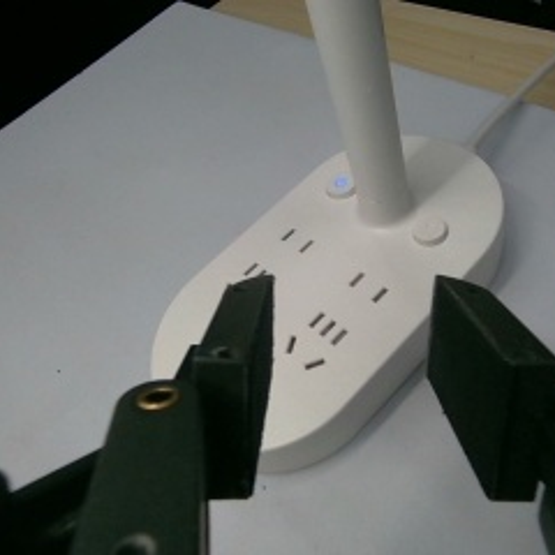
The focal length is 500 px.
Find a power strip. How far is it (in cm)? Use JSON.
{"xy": [354, 271], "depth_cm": 21.2}
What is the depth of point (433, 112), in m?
0.299
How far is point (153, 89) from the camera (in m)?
0.408
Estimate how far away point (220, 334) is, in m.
0.080
